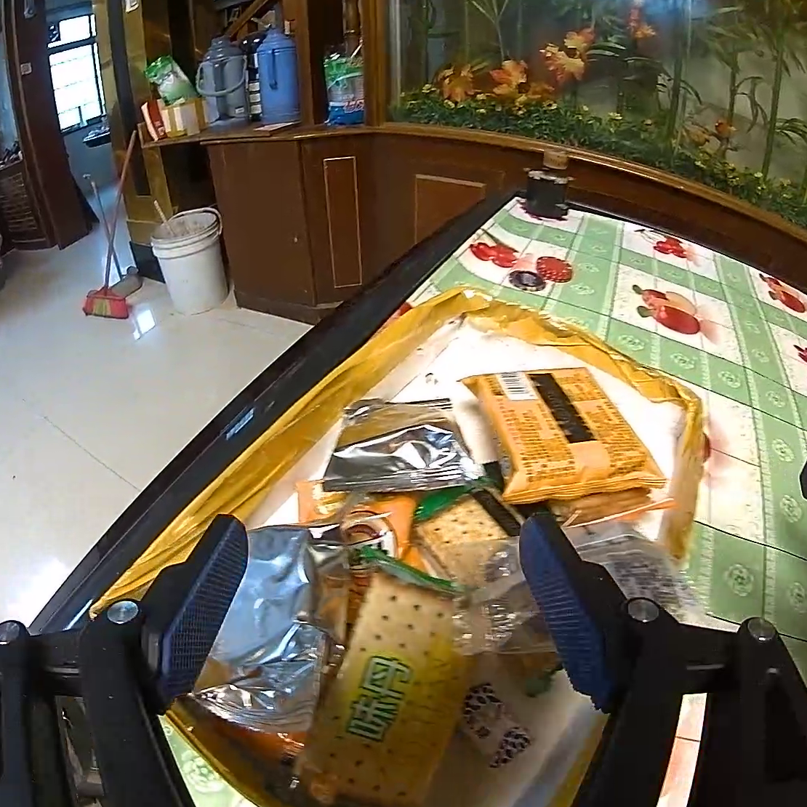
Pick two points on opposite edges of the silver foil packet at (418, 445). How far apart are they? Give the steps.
Real span ~ 5.6 cm
Endpoints: (337, 446), (465, 445)
Span in pixels = sqrt((465 - 337)**2 + (446 - 445)**2) = 128 px
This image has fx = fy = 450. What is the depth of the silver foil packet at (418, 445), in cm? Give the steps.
Distance = focal length * real span / span in pixels = 450 * 5.6 / 128 = 19.7 cm
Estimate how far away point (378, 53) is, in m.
1.066
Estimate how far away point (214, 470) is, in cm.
24.4
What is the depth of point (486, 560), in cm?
16.4
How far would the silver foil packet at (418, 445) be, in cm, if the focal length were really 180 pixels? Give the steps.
Distance = focal length * real span / span in pixels = 180 * 5.6 / 128 = 7.9 cm
